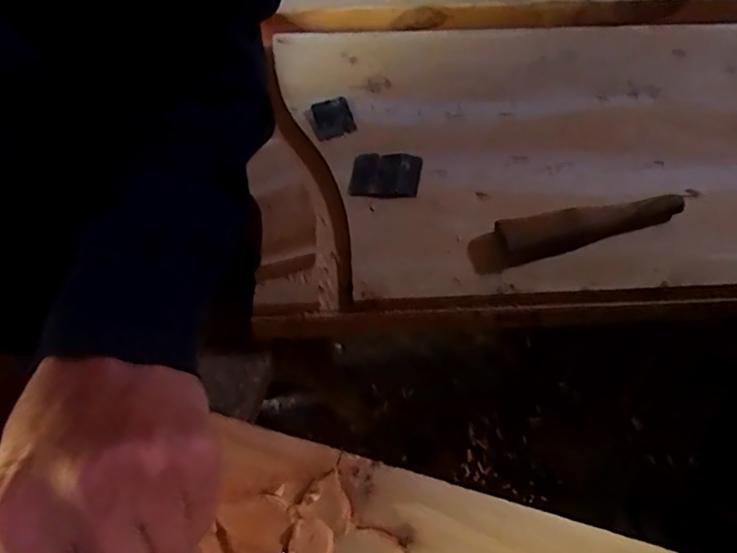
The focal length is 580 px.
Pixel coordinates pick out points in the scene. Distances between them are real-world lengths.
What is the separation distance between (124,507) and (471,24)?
1.05 metres

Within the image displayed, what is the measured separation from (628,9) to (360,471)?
1.07 m

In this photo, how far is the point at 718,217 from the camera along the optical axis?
30.06 inches

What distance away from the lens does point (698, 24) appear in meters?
0.97

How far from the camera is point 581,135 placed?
88.7 cm

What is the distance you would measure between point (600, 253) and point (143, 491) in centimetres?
66.1

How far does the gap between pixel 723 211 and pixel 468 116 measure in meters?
0.39

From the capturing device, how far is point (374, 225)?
0.82 metres

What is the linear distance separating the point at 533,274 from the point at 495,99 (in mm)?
360

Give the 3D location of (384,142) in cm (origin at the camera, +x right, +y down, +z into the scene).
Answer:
(2.5, -20.8, 89.7)

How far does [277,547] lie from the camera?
238 mm

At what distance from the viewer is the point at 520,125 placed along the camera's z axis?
0.91 meters

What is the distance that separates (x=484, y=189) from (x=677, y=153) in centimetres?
29.7

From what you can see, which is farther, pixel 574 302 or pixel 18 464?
pixel 574 302

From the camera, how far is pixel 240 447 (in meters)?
0.26

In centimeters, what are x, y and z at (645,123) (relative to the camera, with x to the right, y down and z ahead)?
(42.6, -23.6, 87.4)

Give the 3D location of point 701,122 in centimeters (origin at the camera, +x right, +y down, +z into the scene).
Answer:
(50.6, -23.4, 86.1)

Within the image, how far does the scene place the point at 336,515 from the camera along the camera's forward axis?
23.6 centimetres

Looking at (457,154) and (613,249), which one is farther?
(457,154)

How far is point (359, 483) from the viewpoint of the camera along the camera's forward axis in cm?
23.9

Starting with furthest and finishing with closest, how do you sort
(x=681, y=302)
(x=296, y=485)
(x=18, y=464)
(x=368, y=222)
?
(x=368, y=222) > (x=681, y=302) > (x=296, y=485) > (x=18, y=464)

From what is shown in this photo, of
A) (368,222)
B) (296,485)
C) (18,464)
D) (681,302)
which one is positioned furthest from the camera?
(368,222)

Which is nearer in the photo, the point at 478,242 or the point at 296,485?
the point at 296,485
